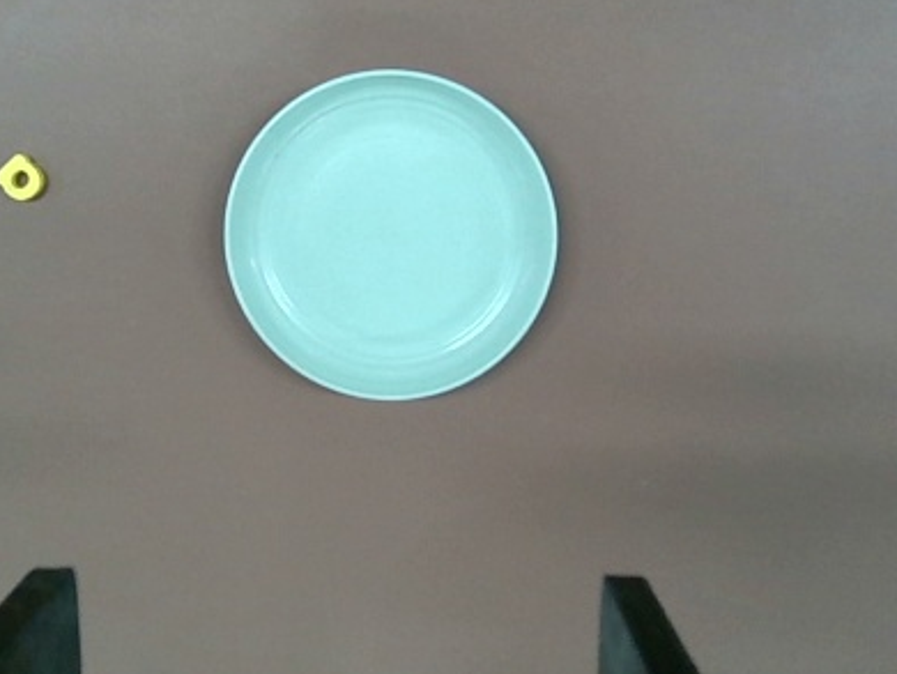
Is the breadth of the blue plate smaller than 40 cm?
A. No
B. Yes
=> B. Yes
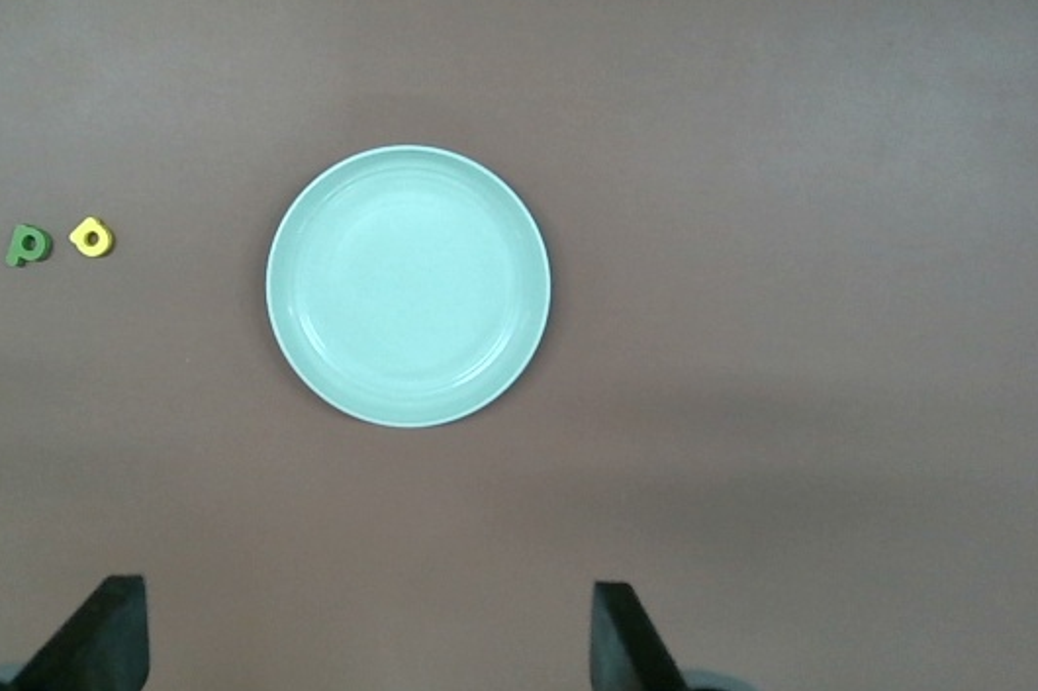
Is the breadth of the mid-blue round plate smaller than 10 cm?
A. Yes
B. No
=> B. No
